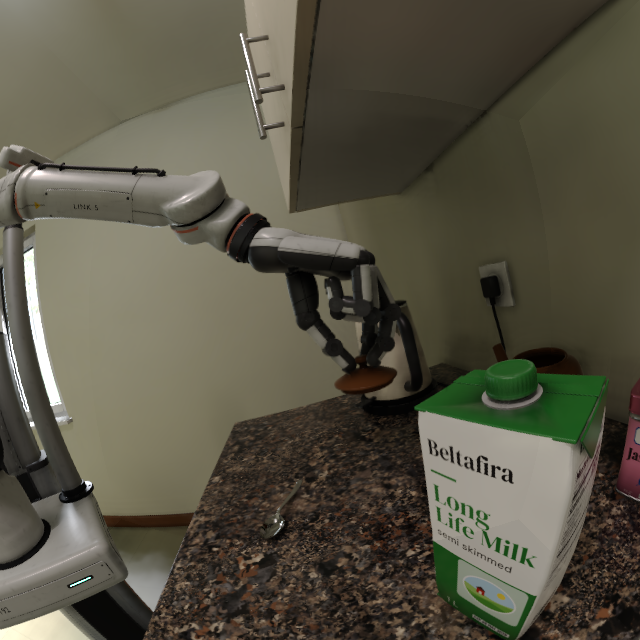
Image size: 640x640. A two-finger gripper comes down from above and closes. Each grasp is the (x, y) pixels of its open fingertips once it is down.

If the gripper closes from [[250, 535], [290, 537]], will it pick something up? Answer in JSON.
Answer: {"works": true}

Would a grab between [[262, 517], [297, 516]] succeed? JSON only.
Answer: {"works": true}

